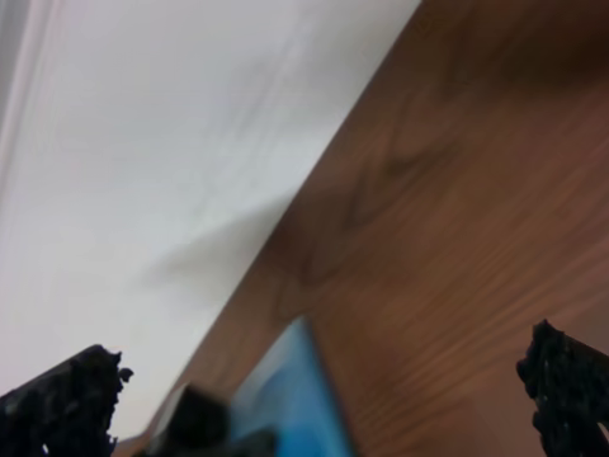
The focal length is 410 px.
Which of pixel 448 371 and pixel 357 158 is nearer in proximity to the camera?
pixel 448 371

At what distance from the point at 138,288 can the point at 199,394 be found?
12.76 inches

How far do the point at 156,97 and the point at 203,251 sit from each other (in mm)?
249

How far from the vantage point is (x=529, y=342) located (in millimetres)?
388

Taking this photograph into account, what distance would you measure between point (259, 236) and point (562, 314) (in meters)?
0.409

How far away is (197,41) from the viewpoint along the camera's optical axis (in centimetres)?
38.0

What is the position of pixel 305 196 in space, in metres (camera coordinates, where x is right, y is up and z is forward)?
(0.001, 0.048, 0.607)

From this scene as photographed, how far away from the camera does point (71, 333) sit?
56.0 centimetres

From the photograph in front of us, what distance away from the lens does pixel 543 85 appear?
1.290 ft

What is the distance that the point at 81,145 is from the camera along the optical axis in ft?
1.301

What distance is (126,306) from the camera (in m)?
0.582

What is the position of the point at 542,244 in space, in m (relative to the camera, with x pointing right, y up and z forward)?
(0.226, -0.015, 0.387)

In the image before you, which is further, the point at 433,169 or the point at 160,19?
the point at 433,169

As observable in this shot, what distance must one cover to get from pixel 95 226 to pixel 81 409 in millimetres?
432

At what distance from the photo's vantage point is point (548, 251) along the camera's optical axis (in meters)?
0.383

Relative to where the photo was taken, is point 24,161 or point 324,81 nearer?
point 24,161

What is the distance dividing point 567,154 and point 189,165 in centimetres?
39.0

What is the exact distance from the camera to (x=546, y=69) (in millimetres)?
392

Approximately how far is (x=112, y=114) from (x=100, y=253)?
0.183 meters

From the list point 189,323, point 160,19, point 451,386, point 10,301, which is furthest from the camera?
point 189,323

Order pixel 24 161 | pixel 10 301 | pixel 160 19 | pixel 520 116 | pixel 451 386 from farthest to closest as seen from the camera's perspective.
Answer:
pixel 10 301, pixel 451 386, pixel 520 116, pixel 24 161, pixel 160 19

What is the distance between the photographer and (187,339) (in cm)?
71.9

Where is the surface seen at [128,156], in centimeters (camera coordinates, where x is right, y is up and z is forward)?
(-18.3, 7.5, 42.9)
